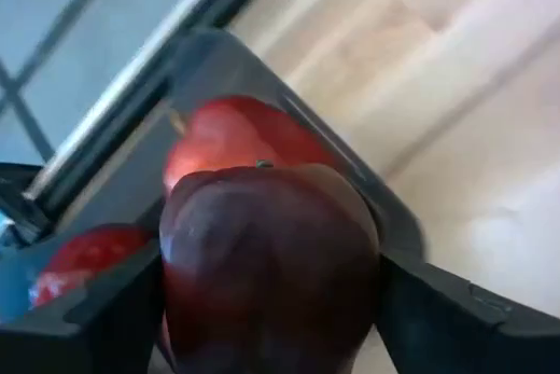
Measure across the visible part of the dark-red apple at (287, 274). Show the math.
True size ≈ 5.5 cm
Edges: (164, 280), (378, 271)
Size in the image = √((378 − 164)² + (280 − 271)²) = 214 px
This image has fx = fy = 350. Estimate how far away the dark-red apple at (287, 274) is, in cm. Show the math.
Depth = focal length × true size ÷ size in the image = 350 × 5.5 ÷ 214 = 9.0 cm
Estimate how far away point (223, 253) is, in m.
0.082
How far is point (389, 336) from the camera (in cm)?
8.8
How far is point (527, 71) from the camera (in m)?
0.174
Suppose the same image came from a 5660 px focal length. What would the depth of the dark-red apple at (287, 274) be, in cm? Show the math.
Depth = focal length × true size ÷ size in the image = 5660 × 5.5 ÷ 214 = 145.5 cm
